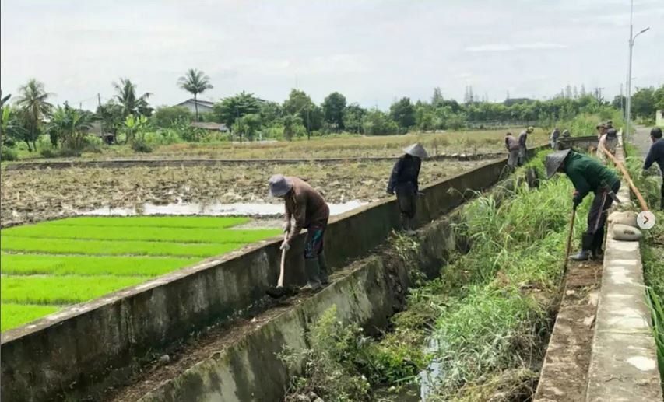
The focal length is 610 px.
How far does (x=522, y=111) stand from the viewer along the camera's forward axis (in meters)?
67.4

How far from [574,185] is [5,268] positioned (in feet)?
28.1

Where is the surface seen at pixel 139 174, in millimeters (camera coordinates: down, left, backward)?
(-1252, 9092, -28812)

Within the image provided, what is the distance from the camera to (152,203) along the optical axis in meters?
19.8

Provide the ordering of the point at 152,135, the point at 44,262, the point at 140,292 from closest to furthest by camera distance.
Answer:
1. the point at 140,292
2. the point at 44,262
3. the point at 152,135

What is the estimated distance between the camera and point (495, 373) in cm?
495

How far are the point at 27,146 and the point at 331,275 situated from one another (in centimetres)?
5051

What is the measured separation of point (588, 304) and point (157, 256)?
778cm

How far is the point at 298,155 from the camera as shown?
118 feet

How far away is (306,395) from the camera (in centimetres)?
512

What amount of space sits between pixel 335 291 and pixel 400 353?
1.00 metres

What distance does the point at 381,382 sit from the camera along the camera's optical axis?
19.4ft

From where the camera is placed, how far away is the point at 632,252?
6.20m

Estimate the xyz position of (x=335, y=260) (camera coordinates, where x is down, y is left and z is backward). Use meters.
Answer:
(0.75, -0.05, -7.70)

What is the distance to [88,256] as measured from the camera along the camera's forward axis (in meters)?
11.1

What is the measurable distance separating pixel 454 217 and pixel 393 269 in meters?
3.25

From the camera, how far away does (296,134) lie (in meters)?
60.4

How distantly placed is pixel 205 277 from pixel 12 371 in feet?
6.80

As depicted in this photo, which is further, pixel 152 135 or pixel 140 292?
pixel 152 135

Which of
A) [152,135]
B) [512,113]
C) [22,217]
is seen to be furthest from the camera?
[512,113]

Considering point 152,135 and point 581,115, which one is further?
point 152,135

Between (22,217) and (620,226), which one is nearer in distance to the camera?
(620,226)

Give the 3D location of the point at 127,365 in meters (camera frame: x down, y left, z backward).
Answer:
(1.24, 1.54, -4.59)
